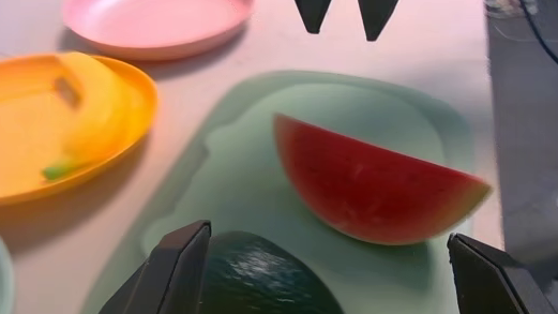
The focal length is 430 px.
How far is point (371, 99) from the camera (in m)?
0.363
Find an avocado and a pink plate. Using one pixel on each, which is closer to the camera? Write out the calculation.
Avocado: pixel (273, 300), depth ≈ 18.2 cm
Pink plate: pixel (161, 5), depth ≈ 47.0 cm
Compare the depths: 18.2 < 47.0
Closer: avocado
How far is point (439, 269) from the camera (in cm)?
25.1
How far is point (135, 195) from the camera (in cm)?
30.1
